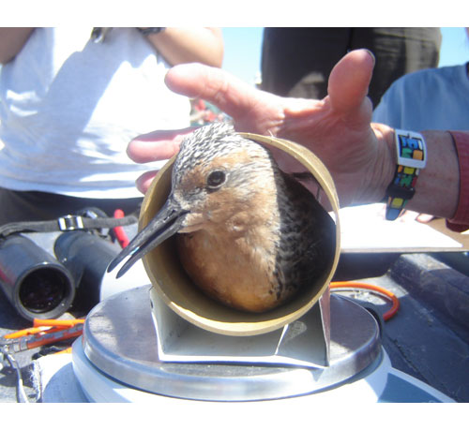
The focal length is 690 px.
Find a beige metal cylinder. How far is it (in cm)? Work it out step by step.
Pixel: (204, 305)
Opposite edges: (165, 302), (336, 193)
Size in pixels = √((336 - 165)² + (302 - 193)²) = 203 px
True size ≈ 7.8 cm
Depth = focal length × true size / size in pixels = 690 × 7.8 / 203 = 26.5 cm
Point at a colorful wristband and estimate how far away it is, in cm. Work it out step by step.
Pixel: (405, 171)
Opposite edges: (392, 220), (414, 132)
Size in pixels = √((414 - 392)² + (220 - 132)²) = 91 px
True size ≈ 5.0 cm
Depth = focal length × true size / size in pixels = 690 × 5.0 / 91 = 37.9 cm
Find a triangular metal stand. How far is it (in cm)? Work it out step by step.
Pixel: (249, 348)
Opposite edges: (158, 338), (328, 342)
Size in pixels = √((328 - 158)² + (342 - 338)²) = 170 px
True size ≈ 6.4 cm
Depth = focal length × true size / size in pixels = 690 × 6.4 / 170 = 26.0 cm
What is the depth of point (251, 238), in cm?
28.0
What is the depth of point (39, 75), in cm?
43.8
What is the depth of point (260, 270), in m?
0.274
